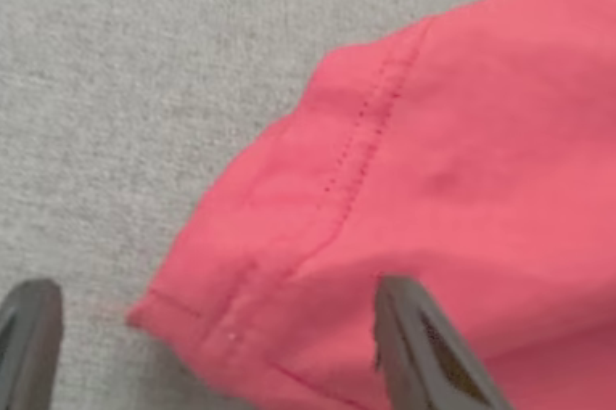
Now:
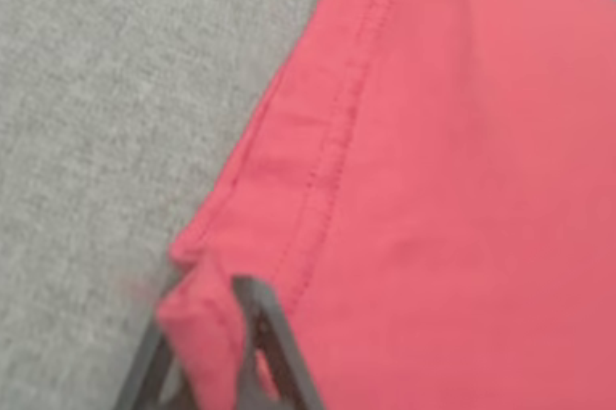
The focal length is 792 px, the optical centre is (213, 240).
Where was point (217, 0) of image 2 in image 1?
out of view
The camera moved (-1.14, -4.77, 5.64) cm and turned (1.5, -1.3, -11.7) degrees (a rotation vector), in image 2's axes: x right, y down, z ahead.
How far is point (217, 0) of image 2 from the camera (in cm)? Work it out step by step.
Match in image 1: out of view, so can't triangulate
Estimated depth ≈ 18.2 cm
